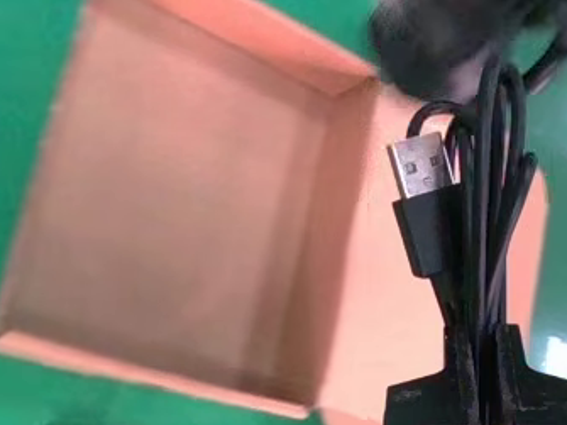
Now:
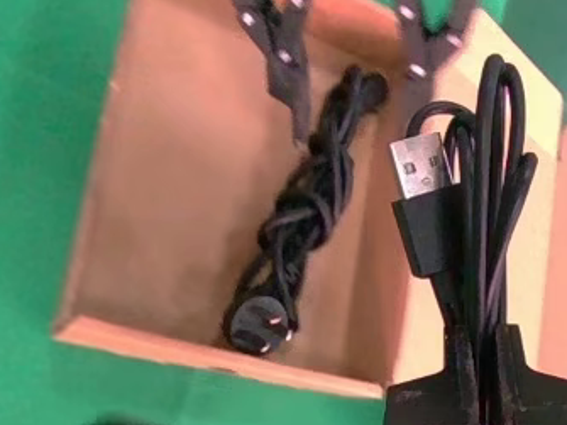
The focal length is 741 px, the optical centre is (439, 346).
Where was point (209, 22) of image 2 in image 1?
[160, 45]
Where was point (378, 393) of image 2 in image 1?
[303, 413]
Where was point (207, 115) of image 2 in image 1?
[153, 136]
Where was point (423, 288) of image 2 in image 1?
[356, 316]
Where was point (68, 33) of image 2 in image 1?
[16, 50]
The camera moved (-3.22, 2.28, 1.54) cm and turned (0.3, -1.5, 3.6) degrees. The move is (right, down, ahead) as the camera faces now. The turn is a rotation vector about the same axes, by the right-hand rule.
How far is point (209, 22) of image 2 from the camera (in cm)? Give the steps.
In image 1: (160, 45)
Lens distortion: small
With the camera's turn undone = (160, 45) rotated by (-0.3, 1.5, -3.6) degrees = (165, 70)
Disparity in y = 70 − 22 = 48 px
Pixels from centre = 70 − 346 = -276 px
Depth = (focal length × move down − pixels from centre × move ahead) ÷ disparity = (741 × 2.28 − (-276) × 1.54) ÷ 48 = (1689.48 − (-425.04)) ÷ 48 = 2114.52 ÷ 48 = 44.1 cm
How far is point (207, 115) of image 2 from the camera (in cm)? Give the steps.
In image 1: (153, 136)
Lens distortion: small
With the camera's turn undone = (153, 136) rotated by (-0.3, 1.5, -3.6) degrees = (163, 160)
Disparity in y = 160 − 115 = 45 px
Pixels from centre = 160 − 346 = -186 px
Depth = (focal length × move down − pixels from centre × move ahead) ÷ disparity = (741 × 2.28 − (-186) × 1.54) ÷ 45 = (1689.48 − (-286.44)) ÷ 45 = 1975.92 ÷ 45 = 43.9 cm
